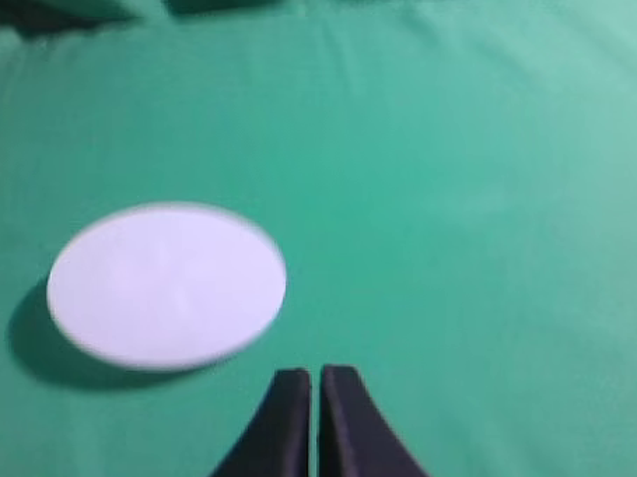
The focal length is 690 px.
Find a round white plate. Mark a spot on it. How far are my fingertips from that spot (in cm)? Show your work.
Where the fingertips would meet: pixel (318, 420), depth: about 12.0 cm
Round white plate: pixel (170, 284), depth: about 34.4 cm
Ahead = object depth - fingertip depth = 34.4 - 12.0 = 22.4 cm
Right of the fingertips: about -7.0 cm
Down from the fingertips: about -0.9 cm
Total distance = sqrt(ahead^2 + right^2 + down^2) = sqrt(22.4^2 + (-7.0)^2 + (-0.9)^2) = 23.5 cm
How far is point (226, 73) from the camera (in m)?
0.563
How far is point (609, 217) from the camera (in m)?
0.377
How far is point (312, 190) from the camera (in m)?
0.417
